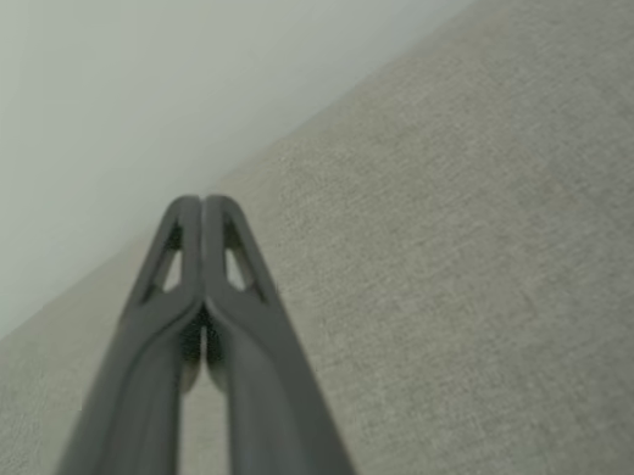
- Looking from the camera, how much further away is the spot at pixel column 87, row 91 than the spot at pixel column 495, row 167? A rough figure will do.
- ~12 inches.
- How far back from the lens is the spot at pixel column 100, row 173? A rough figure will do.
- ~25 inches.
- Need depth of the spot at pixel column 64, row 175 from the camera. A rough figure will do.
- ~24 inches.
